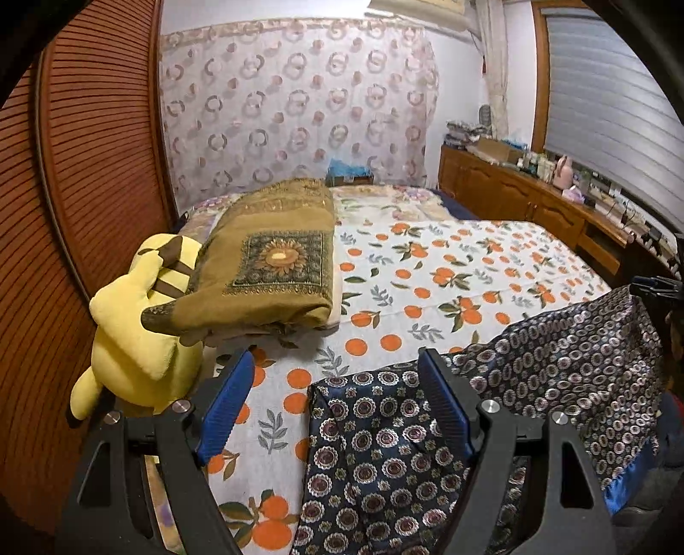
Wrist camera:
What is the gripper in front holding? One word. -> Nothing
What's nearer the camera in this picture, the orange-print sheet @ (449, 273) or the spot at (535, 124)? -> the orange-print sheet @ (449, 273)
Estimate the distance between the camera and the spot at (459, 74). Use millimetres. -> 1521 millimeters
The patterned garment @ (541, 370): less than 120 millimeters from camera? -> no
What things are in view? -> There is a bed with a fruit-print sheet, folded bedding, a yellow plush toy, a dark patterned cloth, a wooden cabinet, a curtain and a window blind.
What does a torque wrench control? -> How tightly a bolt is turned
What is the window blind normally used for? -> It is used to block light and give privacy.
